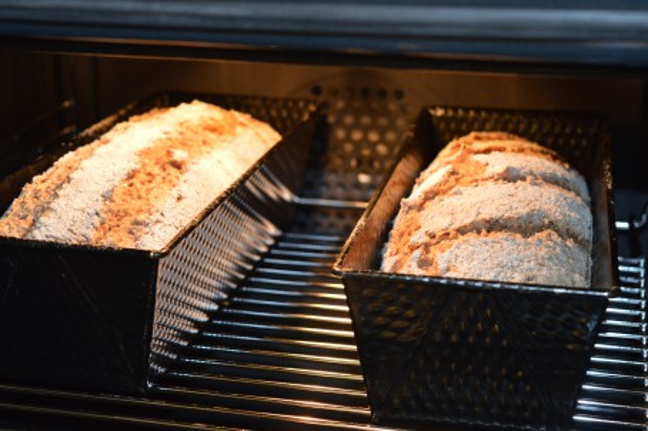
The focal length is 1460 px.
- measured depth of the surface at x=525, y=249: 738 mm
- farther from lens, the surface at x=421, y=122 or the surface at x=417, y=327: the surface at x=421, y=122
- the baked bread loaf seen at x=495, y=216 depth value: 769 mm
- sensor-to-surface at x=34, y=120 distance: 905 mm
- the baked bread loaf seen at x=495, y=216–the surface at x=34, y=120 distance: 308 mm
